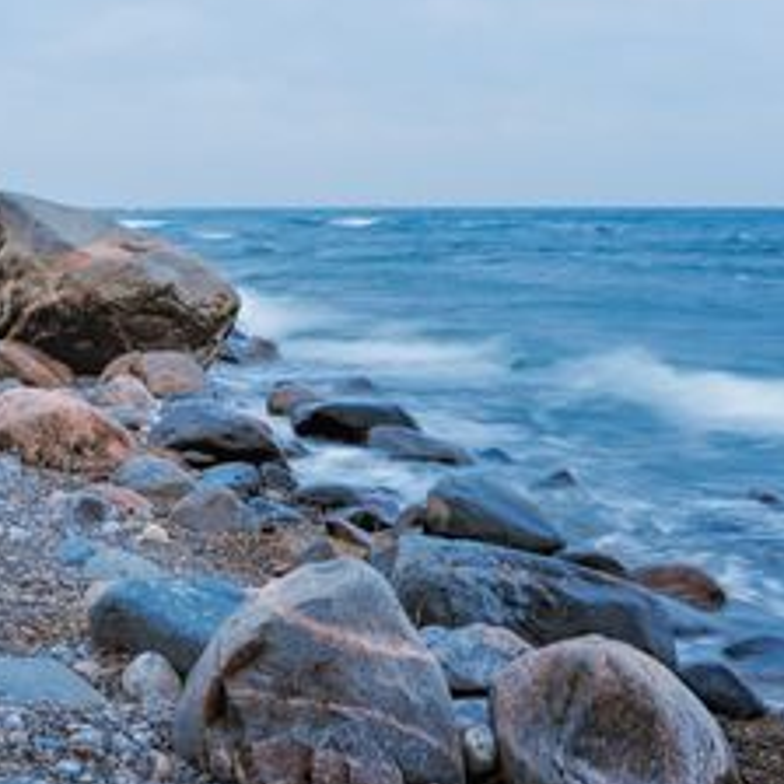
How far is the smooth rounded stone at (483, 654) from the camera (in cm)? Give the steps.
Endpoints: (431, 652), (531, 645)
Actual span ≈ 29.5 cm
Span in pixels = √((531 - 431)² + (652 - 645)²) = 100 px
Focal length ≈ 1370 px
Depth = focal length × actual span / span in pixels = 1370 × 29.5 / 100 = 404.1 cm
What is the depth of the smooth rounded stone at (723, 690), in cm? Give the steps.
Endpoints: (677, 669), (767, 713)
Actual span ≈ 32.4 cm
Span in pixels = √((767 - 677)² + (713 - 669)²) = 100 px
Depth = focal length × actual span / span in pixels = 1370 × 32.4 / 100 = 443.9 cm
